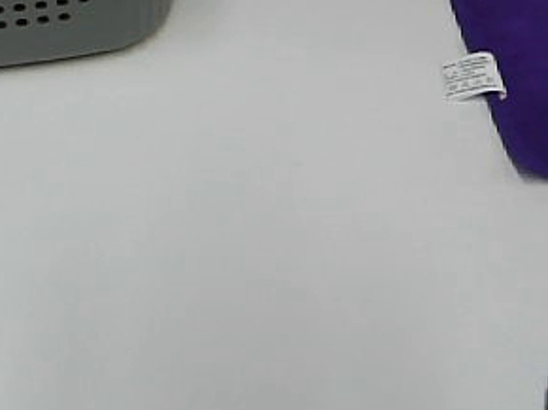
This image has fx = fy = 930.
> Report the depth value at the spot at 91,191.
Approx. 42.2 centimetres.
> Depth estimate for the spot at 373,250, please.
Approx. 41.9 centimetres.
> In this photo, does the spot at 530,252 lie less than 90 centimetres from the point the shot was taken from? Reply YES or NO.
YES.
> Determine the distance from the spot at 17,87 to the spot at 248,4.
Approx. 13.4 centimetres.
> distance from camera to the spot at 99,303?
Approx. 39.1 centimetres.
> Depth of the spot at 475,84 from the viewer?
Approx. 47.8 centimetres.
